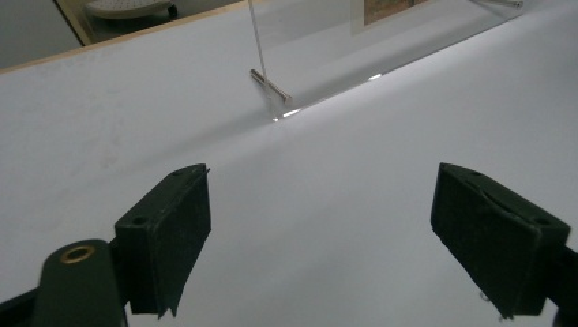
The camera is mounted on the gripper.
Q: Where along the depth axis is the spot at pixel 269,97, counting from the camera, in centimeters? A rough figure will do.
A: Approximately 27 centimetres
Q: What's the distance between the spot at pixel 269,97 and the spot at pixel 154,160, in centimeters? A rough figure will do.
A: Approximately 11 centimetres
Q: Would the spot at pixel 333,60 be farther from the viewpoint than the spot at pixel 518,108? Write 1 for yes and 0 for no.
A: 1
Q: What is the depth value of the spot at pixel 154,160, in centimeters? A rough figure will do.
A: Approximately 23 centimetres
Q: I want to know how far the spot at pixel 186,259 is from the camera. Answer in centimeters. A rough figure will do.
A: Approximately 8 centimetres
